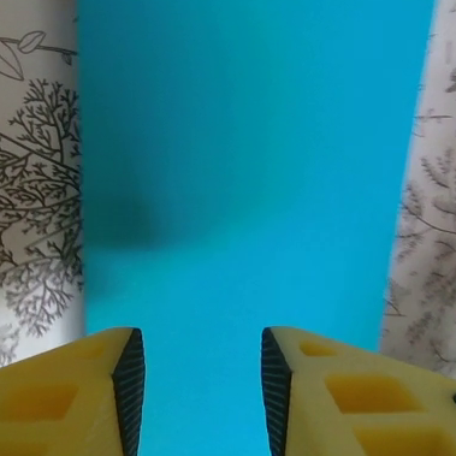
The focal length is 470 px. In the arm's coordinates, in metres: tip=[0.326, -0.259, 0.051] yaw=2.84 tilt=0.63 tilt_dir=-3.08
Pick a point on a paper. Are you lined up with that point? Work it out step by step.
Paper: at (250, 126)
Going straight down, the gripper lands at: (141, 294)
Error right in the image: about 0.027 m
Error up in the image: about 0.040 m
Image right, in the arm's axes = (cos(yaw), sin(yaw)) = (cos(2.84), sin(2.84)) = (-0.955, 0.297)
Image up, in the arm's axes = (-sin(yaw), cos(yaw)) = (-0.297, -0.955)
Move = error right * image right + error up * image up = 0.027 * (-0.955, 0.297) + 0.040 * (-0.297, -0.955) = (-0.038, -0.030) m
New position = tip + move = (0.326, -0.259) + (-0.038, -0.030) = (0.288, -0.289) m
Length of the move = sqrt((-0.038)^2 + (-0.030)^2) = 0.048 m
Lined up (within 0.02 m)? 0.048 >= 0.02, so no
